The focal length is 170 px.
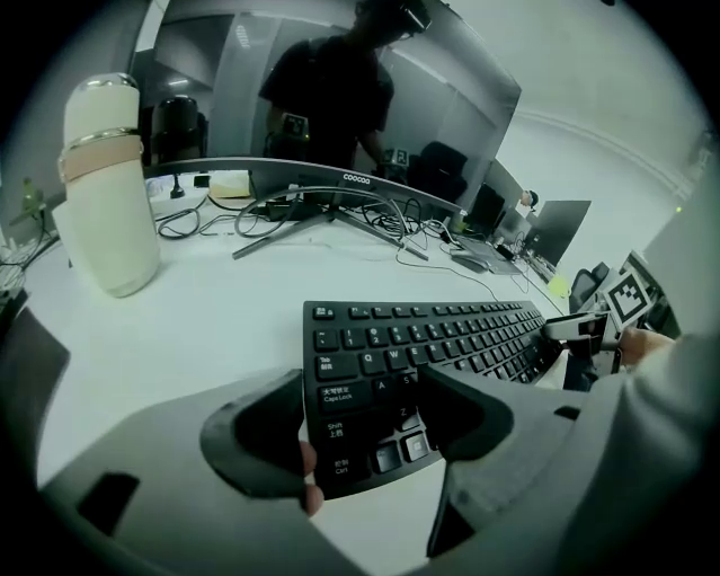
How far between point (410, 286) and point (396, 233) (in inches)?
8.26

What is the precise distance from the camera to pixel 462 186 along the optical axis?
305mm

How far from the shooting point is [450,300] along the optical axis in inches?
9.43

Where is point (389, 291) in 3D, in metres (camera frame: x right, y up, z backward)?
(0.038, -0.004, -0.217)

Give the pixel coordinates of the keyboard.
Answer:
[428,337]

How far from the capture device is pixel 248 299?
15.0 cm

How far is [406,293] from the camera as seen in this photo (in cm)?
22.3

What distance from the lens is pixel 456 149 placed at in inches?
9.60

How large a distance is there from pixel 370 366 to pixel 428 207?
600 mm

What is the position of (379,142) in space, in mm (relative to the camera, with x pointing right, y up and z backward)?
(28, 218, -208)

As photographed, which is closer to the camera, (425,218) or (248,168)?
(248,168)

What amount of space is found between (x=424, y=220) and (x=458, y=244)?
6.10 inches

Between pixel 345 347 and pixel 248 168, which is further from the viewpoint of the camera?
pixel 248 168

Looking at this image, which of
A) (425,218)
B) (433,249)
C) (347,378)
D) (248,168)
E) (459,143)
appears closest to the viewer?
(347,378)

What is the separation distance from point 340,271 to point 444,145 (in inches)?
11.64

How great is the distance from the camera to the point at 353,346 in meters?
0.11

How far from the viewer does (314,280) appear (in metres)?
0.20

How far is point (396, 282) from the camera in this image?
237 mm
